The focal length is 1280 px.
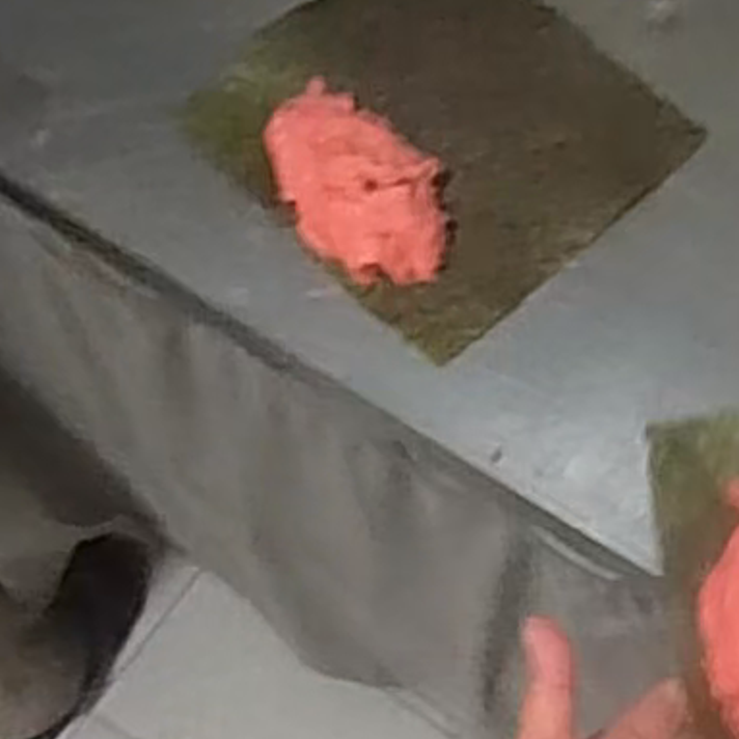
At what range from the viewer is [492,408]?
23.15 inches

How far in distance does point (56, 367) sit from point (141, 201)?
0.372 metres

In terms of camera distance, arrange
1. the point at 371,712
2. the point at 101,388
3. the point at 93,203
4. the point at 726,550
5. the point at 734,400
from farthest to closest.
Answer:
the point at 371,712 > the point at 101,388 > the point at 93,203 > the point at 734,400 > the point at 726,550

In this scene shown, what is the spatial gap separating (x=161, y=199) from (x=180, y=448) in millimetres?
325

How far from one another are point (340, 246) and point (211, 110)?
0.119 m

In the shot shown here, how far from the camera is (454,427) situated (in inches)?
23.05

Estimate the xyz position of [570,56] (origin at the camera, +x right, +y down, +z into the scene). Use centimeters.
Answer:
(10.2, -15.6, 66.9)

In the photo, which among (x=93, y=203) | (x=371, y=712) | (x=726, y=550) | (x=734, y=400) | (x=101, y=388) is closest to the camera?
(x=726, y=550)

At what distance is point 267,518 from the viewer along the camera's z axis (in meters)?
0.909

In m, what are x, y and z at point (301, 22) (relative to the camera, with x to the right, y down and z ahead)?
(-0.034, -0.180, 0.714)

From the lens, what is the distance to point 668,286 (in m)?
0.610

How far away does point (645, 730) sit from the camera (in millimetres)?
527

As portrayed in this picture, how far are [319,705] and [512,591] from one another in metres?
0.640

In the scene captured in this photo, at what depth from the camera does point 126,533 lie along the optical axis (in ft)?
4.582

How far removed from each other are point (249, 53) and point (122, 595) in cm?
85.5

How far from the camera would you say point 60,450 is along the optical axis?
4.319 ft

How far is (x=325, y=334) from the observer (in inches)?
23.89

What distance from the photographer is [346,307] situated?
611 mm

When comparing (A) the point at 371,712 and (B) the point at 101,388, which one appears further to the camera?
(A) the point at 371,712

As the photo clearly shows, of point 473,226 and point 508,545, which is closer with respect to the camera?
point 473,226

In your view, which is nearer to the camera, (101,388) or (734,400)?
(734,400)

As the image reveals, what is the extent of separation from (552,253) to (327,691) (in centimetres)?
81.4

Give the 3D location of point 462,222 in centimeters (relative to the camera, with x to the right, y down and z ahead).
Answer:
(4.4, -6.8, 62.0)
